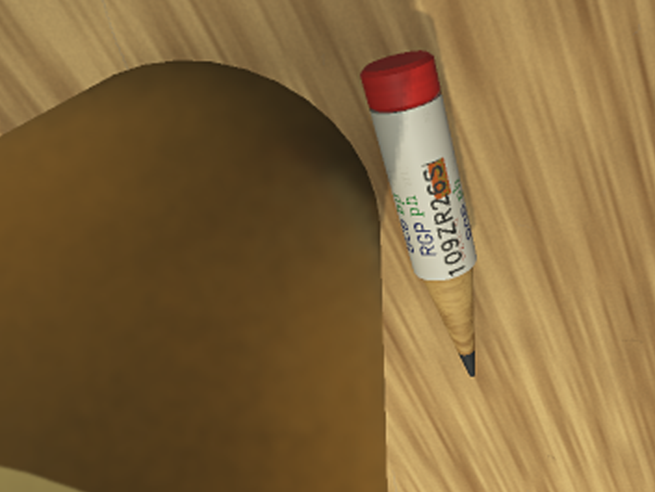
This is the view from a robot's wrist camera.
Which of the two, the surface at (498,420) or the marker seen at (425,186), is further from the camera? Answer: The surface at (498,420)
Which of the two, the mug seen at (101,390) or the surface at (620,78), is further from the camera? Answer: The surface at (620,78)
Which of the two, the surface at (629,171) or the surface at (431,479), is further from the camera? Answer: The surface at (431,479)
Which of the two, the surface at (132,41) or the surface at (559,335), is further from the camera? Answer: The surface at (559,335)
